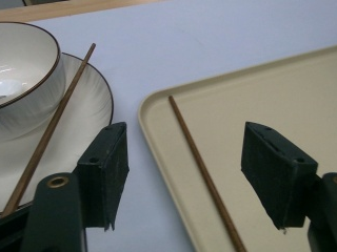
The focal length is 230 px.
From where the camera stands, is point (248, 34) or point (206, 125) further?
point (248, 34)

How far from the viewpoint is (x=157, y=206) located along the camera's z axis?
186mm

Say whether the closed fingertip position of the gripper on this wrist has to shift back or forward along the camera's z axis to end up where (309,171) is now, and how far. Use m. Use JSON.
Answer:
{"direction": "back", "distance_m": 0.043}

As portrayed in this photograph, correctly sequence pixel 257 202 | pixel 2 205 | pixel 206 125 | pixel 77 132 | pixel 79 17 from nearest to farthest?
pixel 2 205
pixel 257 202
pixel 77 132
pixel 206 125
pixel 79 17

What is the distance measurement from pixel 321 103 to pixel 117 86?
0.24m

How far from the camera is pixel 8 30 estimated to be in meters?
0.20

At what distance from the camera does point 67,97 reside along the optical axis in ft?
0.66

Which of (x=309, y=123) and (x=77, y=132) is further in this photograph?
(x=309, y=123)

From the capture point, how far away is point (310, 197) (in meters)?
0.07

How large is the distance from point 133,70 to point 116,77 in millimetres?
23

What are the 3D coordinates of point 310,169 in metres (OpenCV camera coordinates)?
(0.043, 0.013, 0.070)

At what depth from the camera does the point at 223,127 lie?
237 mm

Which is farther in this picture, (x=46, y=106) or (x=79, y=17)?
(x=79, y=17)

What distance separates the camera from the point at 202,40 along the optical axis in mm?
331

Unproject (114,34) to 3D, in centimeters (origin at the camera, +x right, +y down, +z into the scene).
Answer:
(-7.8, -13.0, 32.1)

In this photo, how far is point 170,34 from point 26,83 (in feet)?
0.68

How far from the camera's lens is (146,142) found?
8.73 inches

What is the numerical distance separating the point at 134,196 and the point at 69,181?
0.427 ft

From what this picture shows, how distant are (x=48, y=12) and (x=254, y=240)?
0.43m

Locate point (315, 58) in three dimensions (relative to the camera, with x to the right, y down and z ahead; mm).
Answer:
(201, -93, 318)

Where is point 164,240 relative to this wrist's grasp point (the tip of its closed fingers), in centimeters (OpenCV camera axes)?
(-0.9, 8.1, 5.9)

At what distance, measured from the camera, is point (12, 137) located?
174mm

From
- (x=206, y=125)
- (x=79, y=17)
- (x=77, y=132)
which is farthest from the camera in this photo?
(x=79, y=17)

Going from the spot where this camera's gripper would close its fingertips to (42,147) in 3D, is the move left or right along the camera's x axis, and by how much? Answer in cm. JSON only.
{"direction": "left", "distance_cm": 10.3}

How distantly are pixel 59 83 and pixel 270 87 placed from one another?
0.764ft

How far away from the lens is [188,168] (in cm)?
20.6

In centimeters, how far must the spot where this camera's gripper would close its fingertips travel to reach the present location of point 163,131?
11.5
